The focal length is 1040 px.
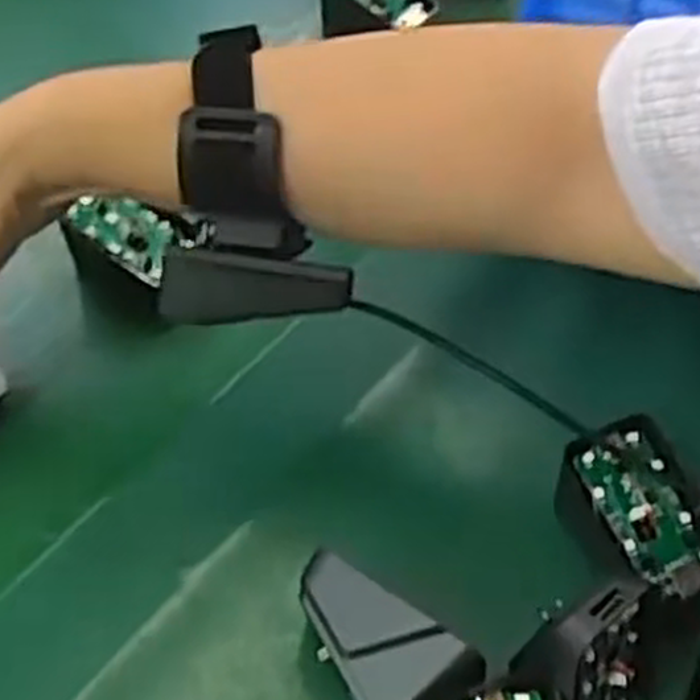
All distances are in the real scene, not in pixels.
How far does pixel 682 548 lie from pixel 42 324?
1.044 feet

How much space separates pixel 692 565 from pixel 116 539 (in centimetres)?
22.2

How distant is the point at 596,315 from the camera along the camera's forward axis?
1.427ft

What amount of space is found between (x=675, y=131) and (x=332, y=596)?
17.8 cm

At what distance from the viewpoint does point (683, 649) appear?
362 mm

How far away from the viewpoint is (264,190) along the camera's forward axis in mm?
367

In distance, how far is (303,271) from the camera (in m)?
0.377

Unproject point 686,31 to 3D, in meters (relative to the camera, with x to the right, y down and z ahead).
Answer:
(0.097, -0.092, 0.312)

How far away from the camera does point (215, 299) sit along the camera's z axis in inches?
14.85

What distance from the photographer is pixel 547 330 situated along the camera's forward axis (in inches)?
17.28

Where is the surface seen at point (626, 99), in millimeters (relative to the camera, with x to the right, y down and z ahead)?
(81, -73, 314)

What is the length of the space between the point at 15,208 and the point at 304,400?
0.511 ft

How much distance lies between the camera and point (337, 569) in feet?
1.127

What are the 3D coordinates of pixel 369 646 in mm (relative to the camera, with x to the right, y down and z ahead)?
(6, 97, 334)

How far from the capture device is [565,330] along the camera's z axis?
43.8cm

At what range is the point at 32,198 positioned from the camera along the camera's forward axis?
14.67 inches

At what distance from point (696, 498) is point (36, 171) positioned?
268mm
